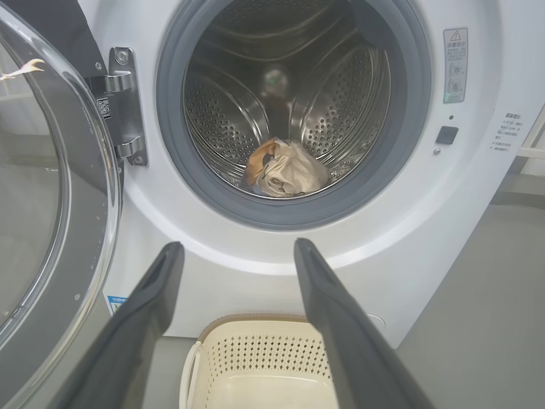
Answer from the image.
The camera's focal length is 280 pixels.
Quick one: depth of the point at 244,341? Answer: 48.3 cm
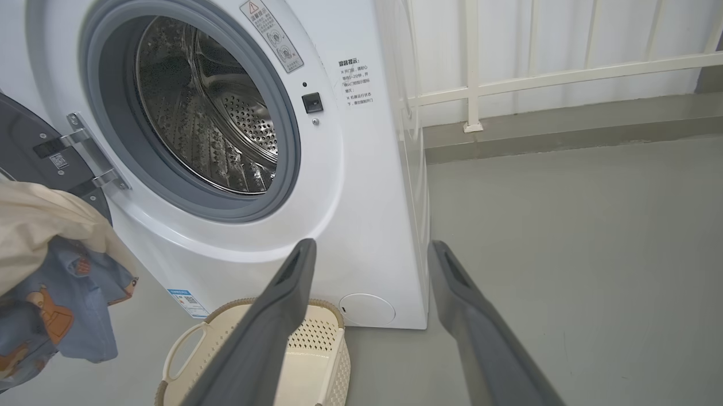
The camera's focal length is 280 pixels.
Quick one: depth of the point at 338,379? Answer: 40.7 cm
